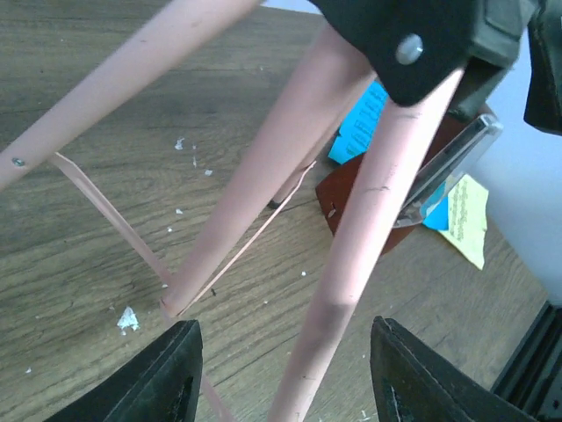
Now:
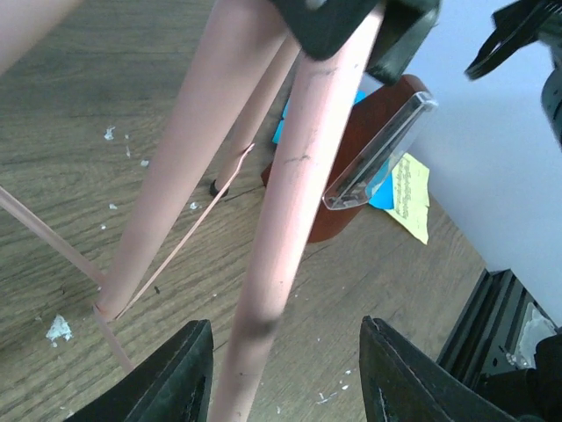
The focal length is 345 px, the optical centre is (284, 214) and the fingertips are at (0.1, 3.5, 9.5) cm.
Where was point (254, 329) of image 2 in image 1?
[320, 337]
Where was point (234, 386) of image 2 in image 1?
[296, 387]
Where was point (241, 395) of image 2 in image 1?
[301, 396]
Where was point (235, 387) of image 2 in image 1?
[297, 388]
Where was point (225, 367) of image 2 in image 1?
[289, 369]
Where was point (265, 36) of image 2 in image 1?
[352, 78]
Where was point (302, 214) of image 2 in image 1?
[376, 236]
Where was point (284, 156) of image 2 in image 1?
[364, 186]
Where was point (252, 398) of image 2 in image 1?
[309, 401]
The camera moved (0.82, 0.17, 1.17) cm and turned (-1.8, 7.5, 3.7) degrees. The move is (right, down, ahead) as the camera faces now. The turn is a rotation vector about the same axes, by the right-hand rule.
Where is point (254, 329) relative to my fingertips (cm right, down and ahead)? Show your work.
In image 1: (320, 337)
Lens distortion: small
With the camera's turn undone = (320, 337) rotated by (1.8, -7.5, -3.7) degrees = (282, 323)
Disparity in x = 282 - 254 = 28 px
Pixels from centre = 282 - 284 = -2 px
Depth = (focal length * move right - pixels from centre * move ahead) / disparity = (345 * 0.82 - (-2) * 1.17) / 28 = (282.9 - (-2.34)) / 28 = 285.24 / 28 = 10.2 cm
Right of the camera = (x - centre x) * depth / focal length = (254 - 284) * 10.2 / 345 = -0.9 cm
Down from the camera = (y - centre y) * depth / focal length = (329 - 214) * 10.2 / 345 = 3.4 cm
From the fingertips = (right, down, depth) - fingertips = (-0.9, 3.4, 10.2) - (0.1, 3.5, 9.5) = (-1.0, -0.1, 0.7) cm
Is that point where the fingertips would close? maybe
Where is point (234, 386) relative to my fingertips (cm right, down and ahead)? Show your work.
In image 1: (296, 387)
Lens distortion: small
With the camera's turn undone = (296, 387) rotated by (1.8, -7.5, -3.7) degrees = (262, 374)
Disparity in x = 262 - 234 = 28 px
Pixels from centre = 262 - 284 = -22 px
Depth = (focal length * move right - pixels from centre * move ahead) / disparity = (345 * 0.82 - (-22) * 1.17) / 28 = (282.9 - (-25.74)) / 28 = 308.64 / 28 = 11.0 cm
Right of the camera = (x - centre x) * depth / focal length = (234 - 284) * 11.0 / 345 = -1.6 cm
Down from the camera = (y - centre y) * depth / focal length = (386 - 214) * 11.0 / 345 = 5.5 cm
From the fingertips = (right, down, depth) - fingertips = (-1.6, 5.5, 11.0) - (0.1, 3.5, 9.5) = (-1.7, 2.0, 1.5) cm
Is that point where the fingertips would close? no
